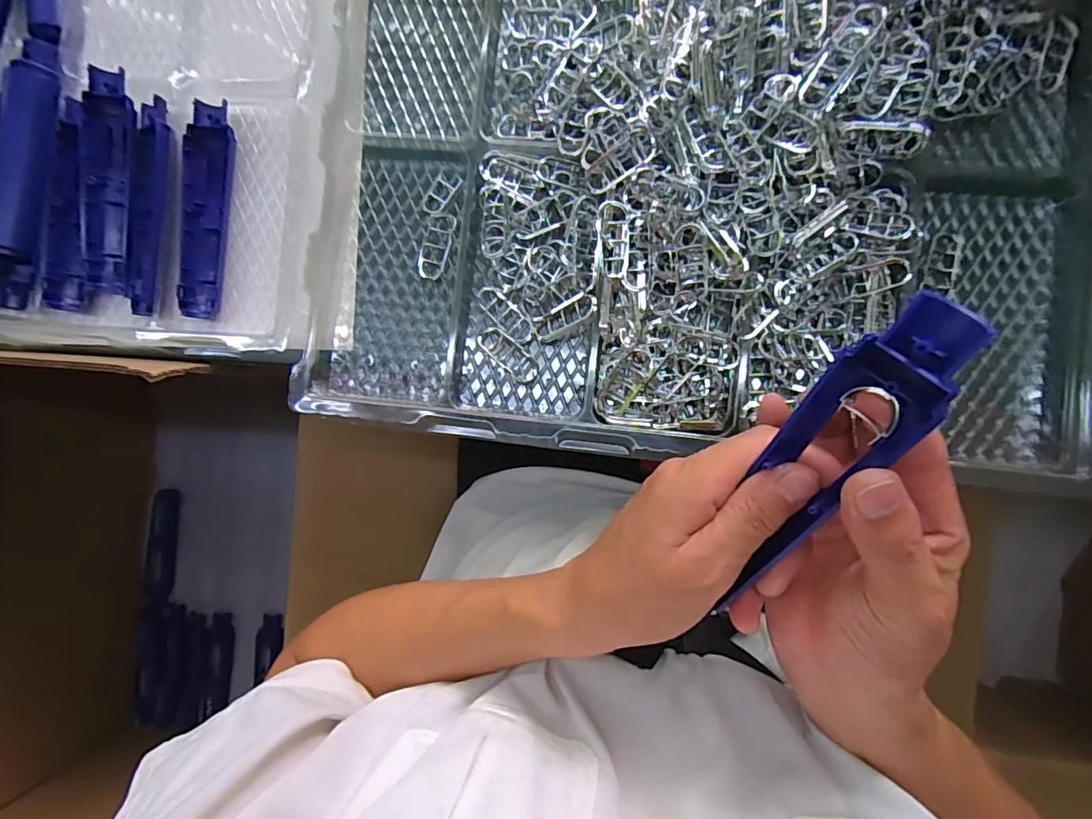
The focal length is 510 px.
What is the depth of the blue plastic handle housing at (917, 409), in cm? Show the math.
Opposite edges: (978, 316), (710, 612)
Physical size ≈ 16.6 cm
Apparent size = sqrt((978 - 710)^2 + (612 - 316)^2) = 399 px
Depth = focal length * physical size / apparent size = 510 * 16.6 / 399 = 21.2 cm
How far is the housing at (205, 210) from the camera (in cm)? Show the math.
Opposite edges: (211, 104), (200, 319)
Physical size ≈ 17.2 cm
Apparent size = sqrt((211 - 200)^2 + (319 - 104)^2) = 215 px
Depth = focal length * physical size / apparent size = 510 * 17.2 / 215 = 40.8 cm
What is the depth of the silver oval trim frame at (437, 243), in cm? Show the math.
Opposite edges: (444, 213), (427, 280)
Physical size ≈ 5.3 cm
Apparent size = sqrt((444 - 427)^2 + (280 - 213)^2) = 69 px
Depth = focal length * physical size / apparent size = 510 * 5.3 / 69 = 39.2 cm
